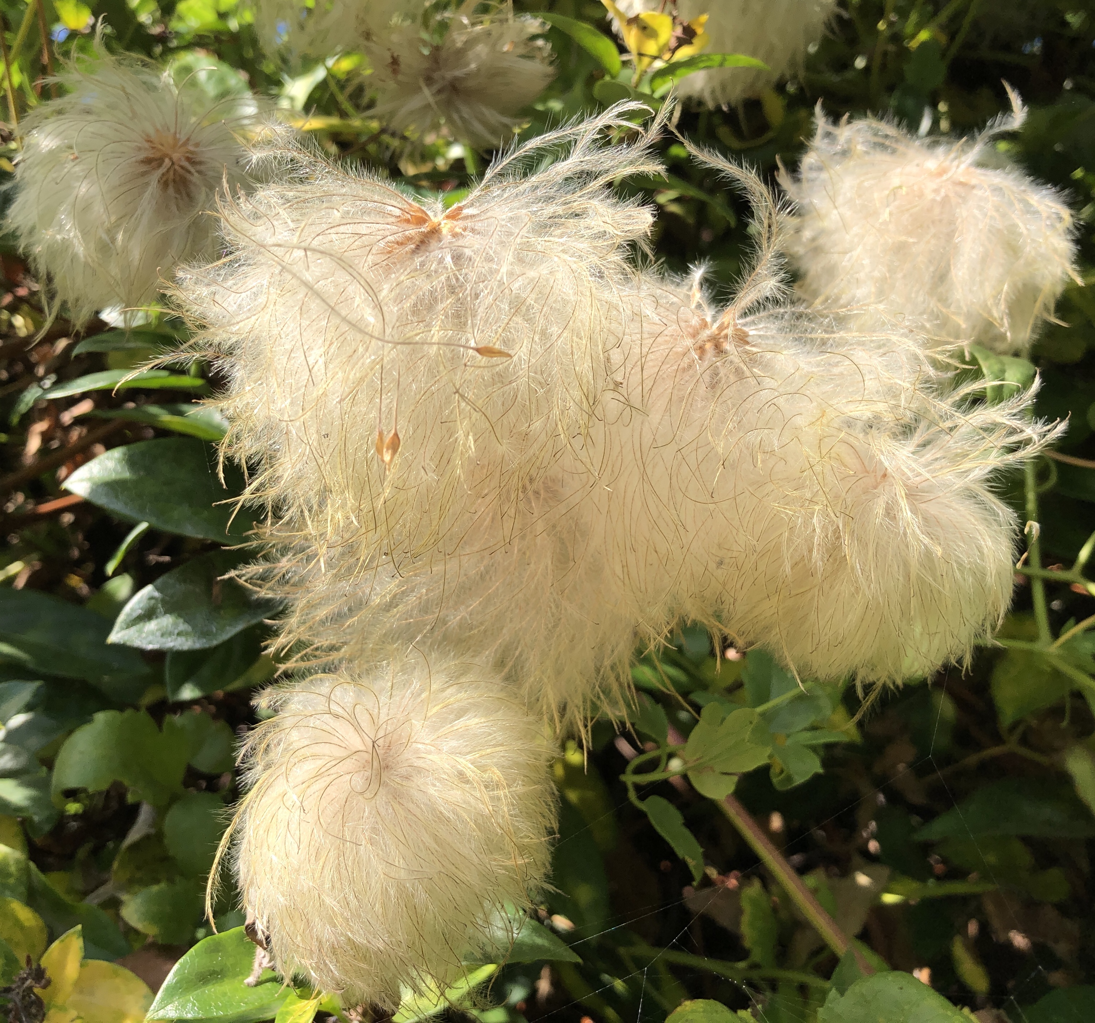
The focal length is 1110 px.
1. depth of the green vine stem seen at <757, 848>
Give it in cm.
20.5 cm
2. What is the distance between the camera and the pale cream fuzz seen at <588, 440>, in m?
0.151 m
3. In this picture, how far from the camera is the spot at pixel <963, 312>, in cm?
20.2 cm
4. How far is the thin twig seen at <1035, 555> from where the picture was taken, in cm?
21.4 cm
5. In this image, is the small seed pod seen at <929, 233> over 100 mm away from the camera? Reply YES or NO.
YES
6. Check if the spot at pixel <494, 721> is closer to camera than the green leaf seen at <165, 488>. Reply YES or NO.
YES
